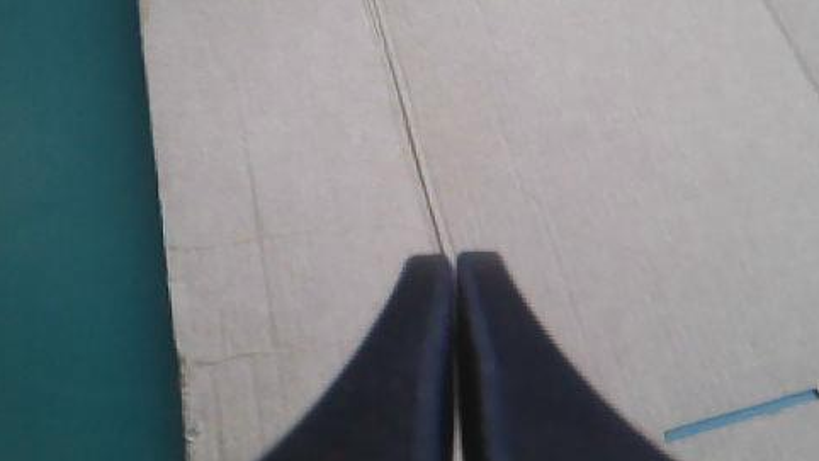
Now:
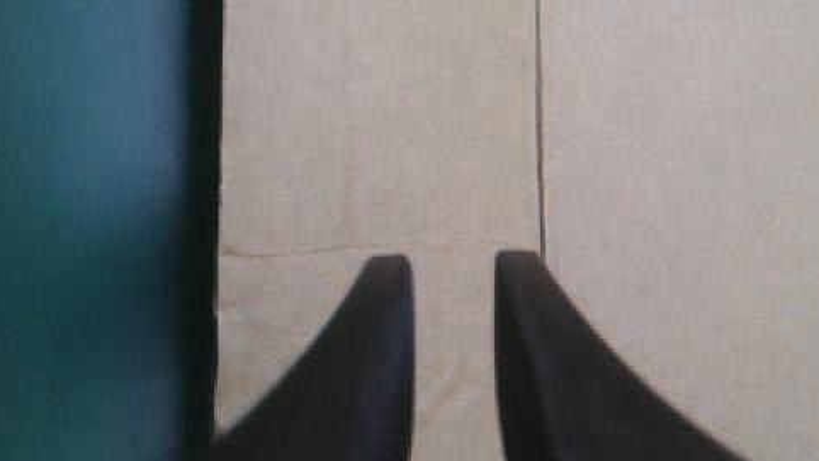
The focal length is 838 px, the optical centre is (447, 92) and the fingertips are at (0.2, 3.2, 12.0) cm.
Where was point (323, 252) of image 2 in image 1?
[241, 243]
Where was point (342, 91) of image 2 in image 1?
[239, 148]
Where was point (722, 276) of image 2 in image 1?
[612, 217]
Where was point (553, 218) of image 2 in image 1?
[440, 204]
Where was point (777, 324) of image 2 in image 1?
[686, 245]
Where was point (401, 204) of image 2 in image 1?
[299, 209]
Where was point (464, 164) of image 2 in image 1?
[348, 179]
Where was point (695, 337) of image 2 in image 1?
[597, 269]
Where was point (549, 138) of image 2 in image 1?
[423, 154]
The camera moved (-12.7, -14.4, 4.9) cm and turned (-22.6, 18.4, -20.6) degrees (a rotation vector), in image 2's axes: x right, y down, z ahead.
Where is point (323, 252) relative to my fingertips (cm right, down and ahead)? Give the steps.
Match in image 1: (241, 243)
Lens distortion: small
Without the rotation = (241, 243) rotated by (22.6, -18.4, 20.6) degrees = (-73, -245)
Disparity in y = -245 − 252 = -497 px
Pixels from centre = -245 − 92 = -337 px
Depth = (focal length × move down − pixels from centre × move ahead) / disparity = (838 × (-14.4) − (-337) × 4.9) / (-497) = (-12067.2 − (-1651.3)) / (-497) = -10415.9 / (-497) = 21.0 cm
Right of the camera = (x − centre x) × depth / focal length = (323 − 447) × 21.0 / 838 = -3.1 cm
Down from the camera = (y − centre y) × depth / focal length = (252 − 92) × 21.0 / 838 = 4.0 cm
From the fingertips = (right, down, depth) − fingertips = (-3.1, 4.0, 21.0) − (0.2, 3.2, 12.0) = (-3.3, 0.8, 9.0) cm
Would the fingertips close on that exact spot? no
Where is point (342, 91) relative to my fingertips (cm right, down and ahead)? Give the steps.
Match in image 1: (239, 148)
Lens distortion: small
Without the rotation = (239, 148) rotated by (22.6, -18.4, 20.6) degrees = (-52, -362)
Disparity in y = -362 − 91 = -453 px
Pixels from centre = -362 − 92 = -454 px
Depth = (focal length × move down − pixels from centre × move ahead) / disparity = (838 × (-14.4) − (-454) × 4.9) / (-453) = (-12067.2 − (-2224.6)) / (-453) = -9842.6 / (-453) = 21.7 cm
Right of the camera = (x − centre x) × depth / focal length = (342 − 447) × 21.7 / 838 = -2.7 cm
Down from the camera = (y − centre y) × depth / focal length = (91 − 92) × 21.7 / 838 = 0.0 cm
From the fingertips = (right, down, depth) − fingertips = (-2.7, 0.0, 21.7) − (0.2, 3.2, 12.0) = (-2.9, -3.2, 9.7) cm
Would the fingertips close on that exact spot? no
